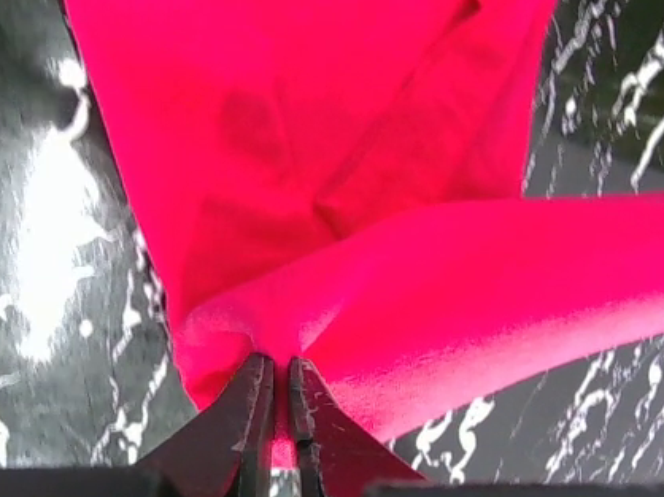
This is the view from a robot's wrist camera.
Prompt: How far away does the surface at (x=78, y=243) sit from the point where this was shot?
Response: 0.259 metres

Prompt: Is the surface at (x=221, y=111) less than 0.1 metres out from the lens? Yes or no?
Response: no

